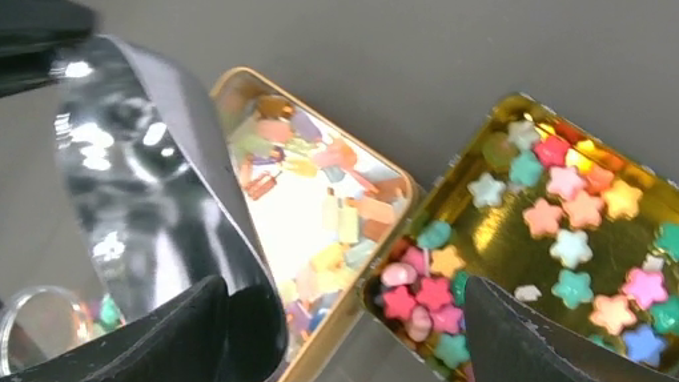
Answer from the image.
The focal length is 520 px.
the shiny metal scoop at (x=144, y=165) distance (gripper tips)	6.8 cm
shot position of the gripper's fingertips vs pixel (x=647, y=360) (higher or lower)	higher
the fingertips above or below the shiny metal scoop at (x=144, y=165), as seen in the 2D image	below
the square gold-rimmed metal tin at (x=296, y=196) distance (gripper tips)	27.1 cm
